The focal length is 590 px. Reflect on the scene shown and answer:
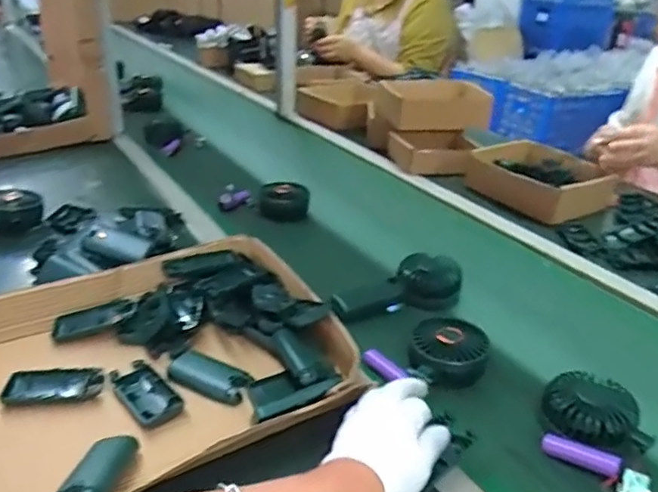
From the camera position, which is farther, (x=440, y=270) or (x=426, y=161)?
(x=426, y=161)

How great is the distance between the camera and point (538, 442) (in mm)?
554

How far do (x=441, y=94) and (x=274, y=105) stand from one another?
48.0cm

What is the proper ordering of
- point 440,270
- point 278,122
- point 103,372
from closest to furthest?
1. point 103,372
2. point 440,270
3. point 278,122

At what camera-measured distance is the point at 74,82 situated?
137.6 centimetres

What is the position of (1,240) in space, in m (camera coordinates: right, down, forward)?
(-0.495, -0.008, 0.905)

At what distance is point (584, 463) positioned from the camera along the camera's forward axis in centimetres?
51.3

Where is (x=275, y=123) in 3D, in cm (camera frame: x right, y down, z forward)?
(-14.3, -32.9, 160.3)

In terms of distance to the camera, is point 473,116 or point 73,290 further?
point 473,116

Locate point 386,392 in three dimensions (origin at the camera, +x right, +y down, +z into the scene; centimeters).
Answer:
(5.2, 13.4, 53.7)

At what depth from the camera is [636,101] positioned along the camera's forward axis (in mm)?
1313

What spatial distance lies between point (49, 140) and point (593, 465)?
3.732 feet

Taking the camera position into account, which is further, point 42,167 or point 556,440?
point 42,167

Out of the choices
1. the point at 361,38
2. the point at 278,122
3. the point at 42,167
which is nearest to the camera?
the point at 42,167

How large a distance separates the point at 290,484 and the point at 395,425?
116 millimetres

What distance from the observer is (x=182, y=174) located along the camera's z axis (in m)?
1.251

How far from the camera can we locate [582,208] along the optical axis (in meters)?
1.022

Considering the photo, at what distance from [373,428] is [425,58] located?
1.523 metres

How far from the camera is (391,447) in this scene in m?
0.493

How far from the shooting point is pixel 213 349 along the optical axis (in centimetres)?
68.2

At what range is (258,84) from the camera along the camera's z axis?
174.0 cm

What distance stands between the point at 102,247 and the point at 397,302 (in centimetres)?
39.0

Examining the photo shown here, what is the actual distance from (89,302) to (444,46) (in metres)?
1.447
